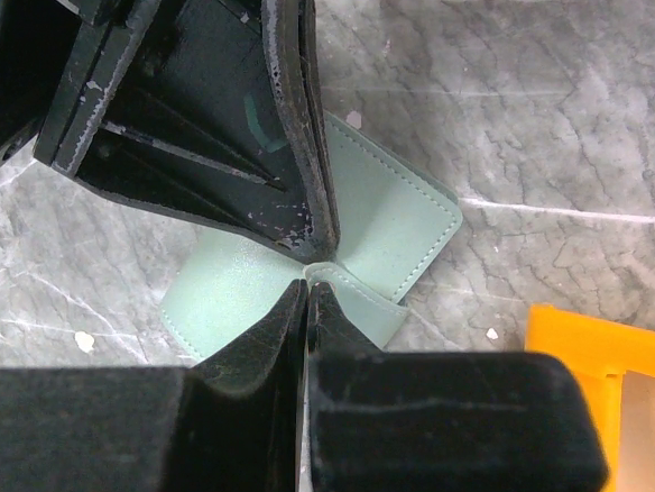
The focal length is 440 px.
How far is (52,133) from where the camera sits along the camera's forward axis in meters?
0.097

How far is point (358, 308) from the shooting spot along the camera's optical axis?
0.156 m

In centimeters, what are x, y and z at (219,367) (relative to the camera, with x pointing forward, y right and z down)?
(7.9, -1.9, 2.2)

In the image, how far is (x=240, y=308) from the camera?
16.4 cm

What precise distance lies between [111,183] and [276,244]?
0.170ft

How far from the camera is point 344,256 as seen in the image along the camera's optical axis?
156mm

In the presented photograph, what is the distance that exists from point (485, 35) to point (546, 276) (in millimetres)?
92

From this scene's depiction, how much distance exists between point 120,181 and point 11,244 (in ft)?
0.455

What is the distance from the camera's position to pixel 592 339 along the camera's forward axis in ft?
0.393

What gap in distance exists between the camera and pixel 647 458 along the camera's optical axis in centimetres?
14.7

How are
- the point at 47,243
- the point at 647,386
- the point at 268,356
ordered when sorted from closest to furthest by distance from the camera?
the point at 268,356, the point at 647,386, the point at 47,243

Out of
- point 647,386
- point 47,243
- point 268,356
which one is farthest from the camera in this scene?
point 47,243

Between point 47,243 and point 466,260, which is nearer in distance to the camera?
point 466,260

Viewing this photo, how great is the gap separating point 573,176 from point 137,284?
184mm

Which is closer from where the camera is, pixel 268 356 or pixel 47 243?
pixel 268 356

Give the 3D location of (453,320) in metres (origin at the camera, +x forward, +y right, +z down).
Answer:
(0.171, 0.049, 0.029)

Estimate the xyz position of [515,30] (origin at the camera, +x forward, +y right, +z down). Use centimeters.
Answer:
(15.8, 6.9, -7.8)

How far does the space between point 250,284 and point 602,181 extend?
0.133 meters

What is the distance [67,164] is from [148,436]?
94 mm

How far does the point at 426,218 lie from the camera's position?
150mm

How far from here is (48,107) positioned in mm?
97

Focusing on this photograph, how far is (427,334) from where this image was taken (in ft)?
0.568

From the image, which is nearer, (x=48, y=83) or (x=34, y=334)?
(x=48, y=83)
